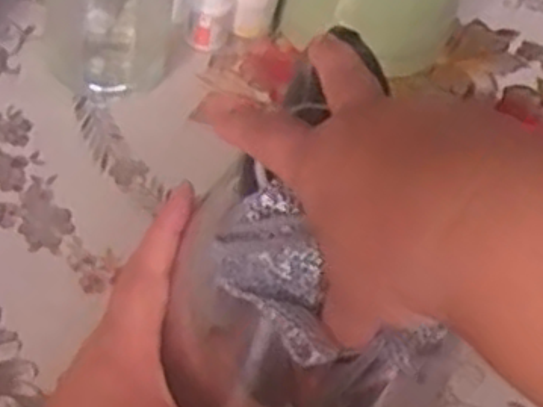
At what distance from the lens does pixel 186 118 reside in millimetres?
640

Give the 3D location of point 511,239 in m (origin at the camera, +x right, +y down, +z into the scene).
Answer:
(0.061, 0.009, 0.248)

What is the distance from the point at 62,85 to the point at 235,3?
0.138 metres

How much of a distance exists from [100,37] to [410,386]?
0.364m

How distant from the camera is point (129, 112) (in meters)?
0.642

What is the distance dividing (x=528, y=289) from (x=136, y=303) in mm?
231

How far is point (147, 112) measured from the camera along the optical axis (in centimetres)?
64.4

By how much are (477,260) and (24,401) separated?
1.036ft

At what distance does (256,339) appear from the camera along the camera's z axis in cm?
43.2

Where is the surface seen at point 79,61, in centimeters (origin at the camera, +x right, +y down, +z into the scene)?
(-13.3, -9.9, 64.0)

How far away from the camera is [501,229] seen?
251 mm

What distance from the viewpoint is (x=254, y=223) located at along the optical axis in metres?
0.355

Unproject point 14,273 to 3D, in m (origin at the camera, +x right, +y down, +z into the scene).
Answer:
(-0.151, 0.041, 0.541)

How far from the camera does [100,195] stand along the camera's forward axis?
58.6 centimetres

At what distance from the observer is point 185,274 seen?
0.435 m

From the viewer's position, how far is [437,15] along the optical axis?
27.43 inches
